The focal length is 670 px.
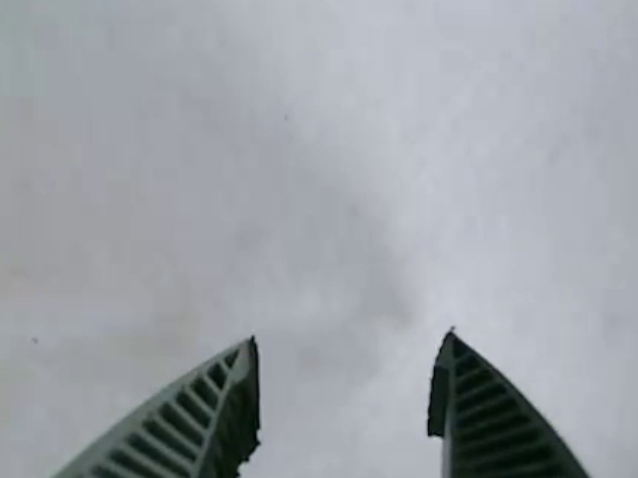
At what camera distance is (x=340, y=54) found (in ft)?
0.501

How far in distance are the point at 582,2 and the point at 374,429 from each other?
0.112m

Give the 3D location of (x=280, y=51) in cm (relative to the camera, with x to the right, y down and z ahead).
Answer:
(-0.9, -4.2, 15.0)

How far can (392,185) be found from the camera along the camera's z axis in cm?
15.6

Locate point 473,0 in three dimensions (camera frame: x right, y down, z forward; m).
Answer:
(0.035, -0.055, 0.157)

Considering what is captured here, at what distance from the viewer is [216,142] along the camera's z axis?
0.150m

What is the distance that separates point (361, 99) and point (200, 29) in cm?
3.9

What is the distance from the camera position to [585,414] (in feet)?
0.546

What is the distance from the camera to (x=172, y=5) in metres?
0.147

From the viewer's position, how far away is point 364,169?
0.155 meters

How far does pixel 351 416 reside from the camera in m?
0.157

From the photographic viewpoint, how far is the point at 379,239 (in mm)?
156

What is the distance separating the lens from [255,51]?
150mm

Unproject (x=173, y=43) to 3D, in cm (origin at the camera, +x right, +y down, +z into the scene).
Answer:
(-3.2, -4.3, 14.7)

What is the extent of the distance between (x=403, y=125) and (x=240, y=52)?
40 mm
